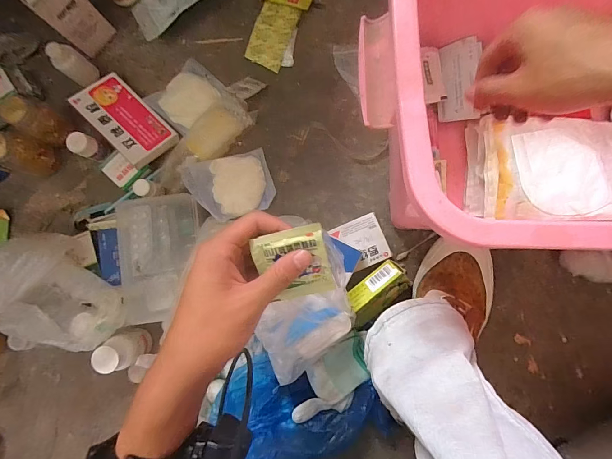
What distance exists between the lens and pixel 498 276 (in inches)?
19.53

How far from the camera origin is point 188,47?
530 millimetres

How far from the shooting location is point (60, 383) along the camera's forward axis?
51.1cm

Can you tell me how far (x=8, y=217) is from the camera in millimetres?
522

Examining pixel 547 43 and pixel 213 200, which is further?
pixel 213 200

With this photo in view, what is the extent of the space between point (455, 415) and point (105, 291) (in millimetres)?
425

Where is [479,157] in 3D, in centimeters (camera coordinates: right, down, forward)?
(23.2, -9.7, 44.8)

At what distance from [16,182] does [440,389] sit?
0.66 m

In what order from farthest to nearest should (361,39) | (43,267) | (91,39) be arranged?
(91,39), (43,267), (361,39)

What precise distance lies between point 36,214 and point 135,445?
45.7cm

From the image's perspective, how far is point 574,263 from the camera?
1.559 feet

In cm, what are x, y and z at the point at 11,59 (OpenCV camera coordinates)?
(-46.9, -27.2, 53.2)

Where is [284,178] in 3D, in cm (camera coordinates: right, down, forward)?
(-3.3, -7.9, 51.8)

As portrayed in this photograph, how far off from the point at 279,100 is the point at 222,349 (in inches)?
16.13

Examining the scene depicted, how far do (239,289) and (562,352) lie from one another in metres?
0.50

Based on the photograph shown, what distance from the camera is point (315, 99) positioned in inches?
20.61

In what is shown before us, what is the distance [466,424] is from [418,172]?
0.578ft

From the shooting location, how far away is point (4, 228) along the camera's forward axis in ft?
1.71

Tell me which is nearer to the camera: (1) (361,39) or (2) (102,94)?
(1) (361,39)

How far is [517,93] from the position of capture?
0.818 ft

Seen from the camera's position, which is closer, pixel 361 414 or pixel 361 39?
pixel 361 39

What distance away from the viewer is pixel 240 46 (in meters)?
0.53

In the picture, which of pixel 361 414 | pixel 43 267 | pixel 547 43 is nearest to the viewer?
pixel 547 43
